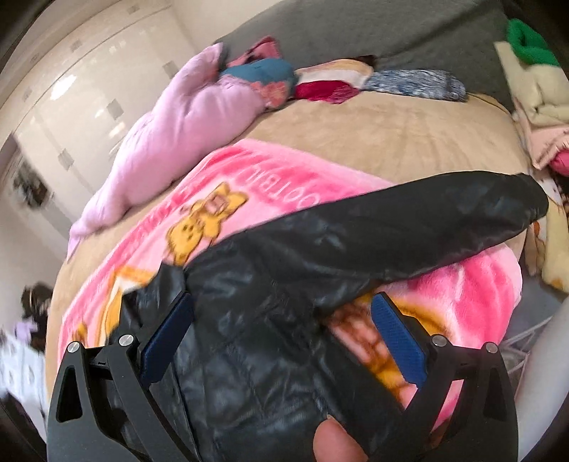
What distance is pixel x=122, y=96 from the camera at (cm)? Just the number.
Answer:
154.0
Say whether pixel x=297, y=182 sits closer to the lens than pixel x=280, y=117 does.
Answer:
Yes.
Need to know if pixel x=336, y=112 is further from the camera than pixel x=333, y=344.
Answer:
Yes.
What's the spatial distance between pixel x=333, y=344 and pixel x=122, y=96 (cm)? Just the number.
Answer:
277.8
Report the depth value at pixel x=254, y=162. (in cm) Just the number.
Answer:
51.3
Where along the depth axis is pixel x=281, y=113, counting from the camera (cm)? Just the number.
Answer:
78.3
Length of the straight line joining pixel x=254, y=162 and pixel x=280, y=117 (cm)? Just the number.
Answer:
36.6
